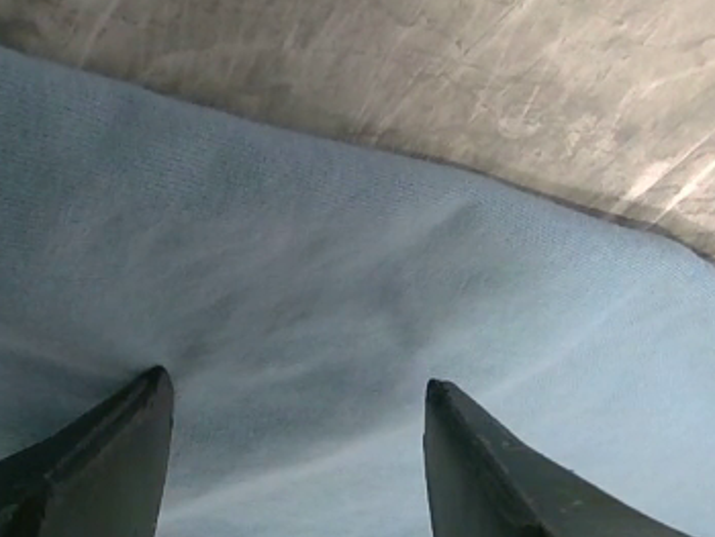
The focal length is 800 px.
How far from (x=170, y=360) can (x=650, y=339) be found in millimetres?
126

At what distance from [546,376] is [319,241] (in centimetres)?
8.7

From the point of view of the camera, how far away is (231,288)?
0.452ft

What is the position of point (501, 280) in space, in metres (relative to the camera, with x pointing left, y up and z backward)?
(-0.029, -0.003, -0.165)

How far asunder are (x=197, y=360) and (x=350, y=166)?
47mm

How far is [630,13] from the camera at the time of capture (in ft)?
0.443

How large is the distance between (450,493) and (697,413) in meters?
0.157

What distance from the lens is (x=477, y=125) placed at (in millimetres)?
138

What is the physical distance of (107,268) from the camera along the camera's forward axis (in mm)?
123

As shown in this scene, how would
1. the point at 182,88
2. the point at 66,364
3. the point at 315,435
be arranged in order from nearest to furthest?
the point at 182,88
the point at 66,364
the point at 315,435

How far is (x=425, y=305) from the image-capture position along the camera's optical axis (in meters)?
0.162

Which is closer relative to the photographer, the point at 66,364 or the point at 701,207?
the point at 66,364

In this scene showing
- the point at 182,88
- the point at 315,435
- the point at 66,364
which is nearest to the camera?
the point at 182,88

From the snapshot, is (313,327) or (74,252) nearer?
(74,252)

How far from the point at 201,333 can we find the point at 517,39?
0.073 meters

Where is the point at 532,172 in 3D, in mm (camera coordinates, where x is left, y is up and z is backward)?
(-33, 18, -152)

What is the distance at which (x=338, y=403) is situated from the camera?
0.566 ft

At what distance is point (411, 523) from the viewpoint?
8.94 inches

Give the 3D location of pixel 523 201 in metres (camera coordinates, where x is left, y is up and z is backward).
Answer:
(-0.032, 0.013, -0.154)

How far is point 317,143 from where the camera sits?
12.6cm

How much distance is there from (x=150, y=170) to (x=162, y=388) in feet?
0.151

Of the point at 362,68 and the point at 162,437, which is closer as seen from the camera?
the point at 362,68

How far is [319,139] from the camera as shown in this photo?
0.413 ft
